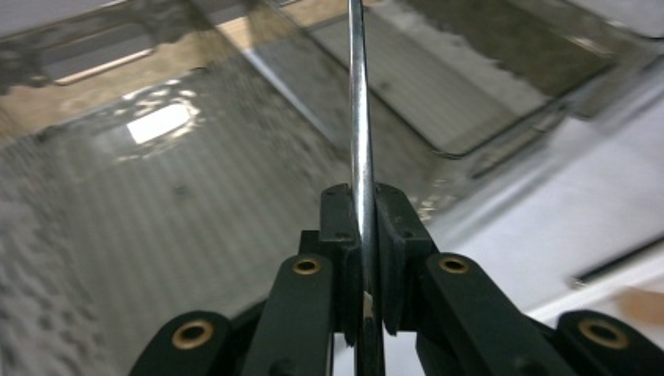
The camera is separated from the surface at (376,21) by 37.7 centimeters.
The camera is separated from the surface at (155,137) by 27.6 centimeters.
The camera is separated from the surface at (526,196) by 24.8 centimeters.
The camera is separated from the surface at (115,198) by 24.2 centimeters.
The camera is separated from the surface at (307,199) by 24.2 centimeters.
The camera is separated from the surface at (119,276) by 20.9 centimeters.
